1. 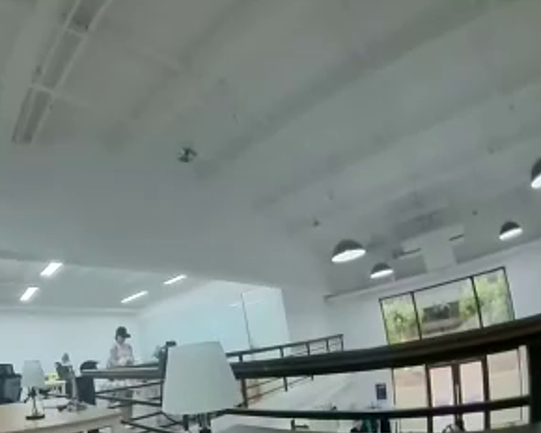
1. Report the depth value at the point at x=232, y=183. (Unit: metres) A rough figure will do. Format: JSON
{"value_m": 4.6}
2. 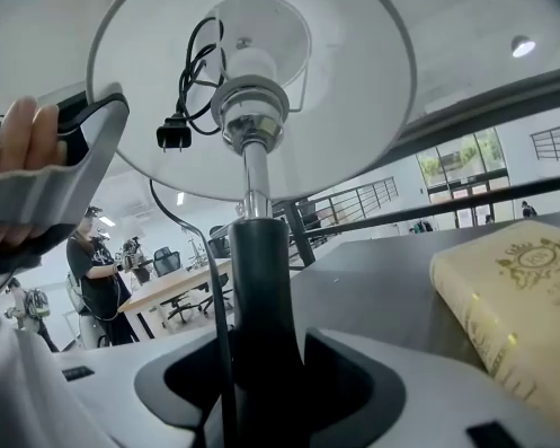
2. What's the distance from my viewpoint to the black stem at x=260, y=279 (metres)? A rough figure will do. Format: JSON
{"value_m": 0.1}
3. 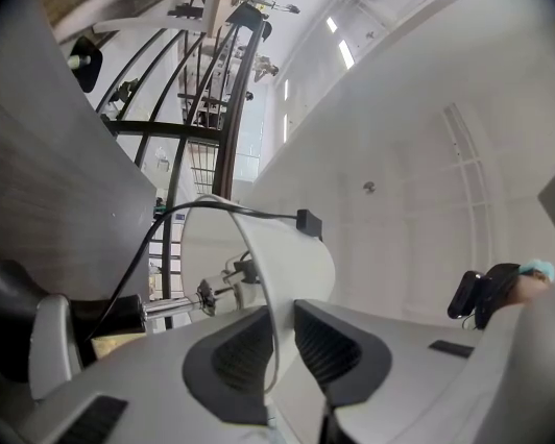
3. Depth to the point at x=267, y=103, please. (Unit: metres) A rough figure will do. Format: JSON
{"value_m": 5.2}
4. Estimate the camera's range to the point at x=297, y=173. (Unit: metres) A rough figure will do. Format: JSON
{"value_m": 3.7}
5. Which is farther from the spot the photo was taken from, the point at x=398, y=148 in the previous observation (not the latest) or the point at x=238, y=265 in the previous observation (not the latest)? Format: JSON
{"value": "point at x=398, y=148 in the previous observation (not the latest)"}
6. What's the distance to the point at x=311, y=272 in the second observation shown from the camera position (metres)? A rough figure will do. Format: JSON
{"value_m": 0.4}
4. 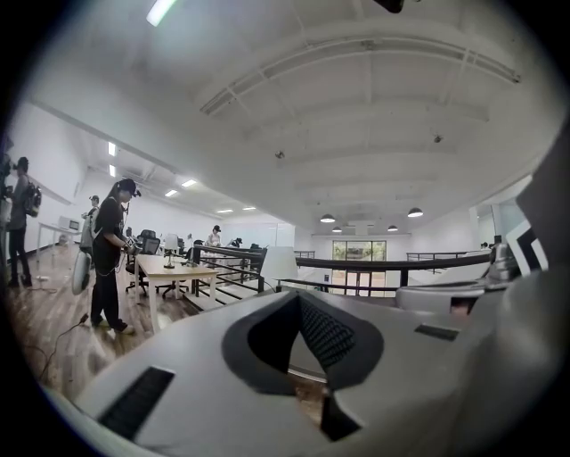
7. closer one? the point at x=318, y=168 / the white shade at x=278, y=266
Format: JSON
{"value": "white shade at x=278, y=266"}
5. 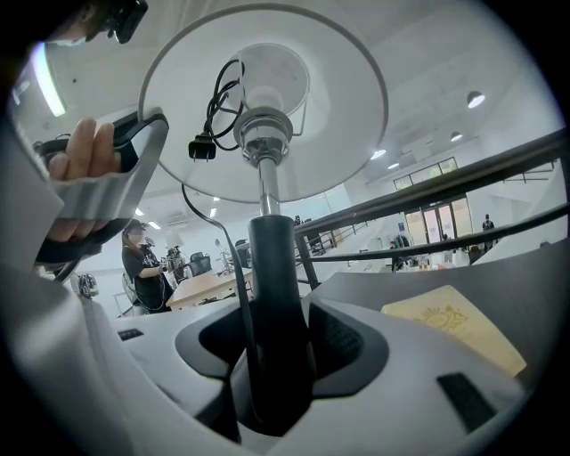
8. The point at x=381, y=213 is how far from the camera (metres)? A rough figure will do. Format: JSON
{"value_m": 0.4}
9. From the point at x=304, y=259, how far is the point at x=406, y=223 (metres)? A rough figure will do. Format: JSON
{"value_m": 6.8}
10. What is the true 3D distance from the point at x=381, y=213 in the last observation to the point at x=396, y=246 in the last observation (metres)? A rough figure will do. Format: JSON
{"value_m": 6.6}
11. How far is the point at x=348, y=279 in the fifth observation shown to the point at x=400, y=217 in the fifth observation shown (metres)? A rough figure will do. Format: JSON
{"value_m": 6.9}
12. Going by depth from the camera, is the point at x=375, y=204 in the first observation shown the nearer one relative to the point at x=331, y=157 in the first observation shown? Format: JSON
{"value": false}
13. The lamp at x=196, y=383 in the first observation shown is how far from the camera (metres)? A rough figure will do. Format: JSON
{"value_m": 0.6}
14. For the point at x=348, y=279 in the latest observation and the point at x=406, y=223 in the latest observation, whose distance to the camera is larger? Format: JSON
{"value": "point at x=406, y=223 in the latest observation"}
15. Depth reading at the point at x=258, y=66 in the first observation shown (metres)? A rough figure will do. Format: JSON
{"value_m": 3.0}
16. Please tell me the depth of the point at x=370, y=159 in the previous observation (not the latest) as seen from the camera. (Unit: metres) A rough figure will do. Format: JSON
{"value_m": 3.2}
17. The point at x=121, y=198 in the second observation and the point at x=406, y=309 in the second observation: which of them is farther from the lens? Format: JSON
{"value": "point at x=121, y=198 in the second observation"}
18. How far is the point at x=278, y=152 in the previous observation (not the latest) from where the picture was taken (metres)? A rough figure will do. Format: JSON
{"value_m": 2.4}
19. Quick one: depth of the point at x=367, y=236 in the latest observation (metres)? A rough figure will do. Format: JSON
{"value_m": 4.3}
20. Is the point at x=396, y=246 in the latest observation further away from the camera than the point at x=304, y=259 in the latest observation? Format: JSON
{"value": true}
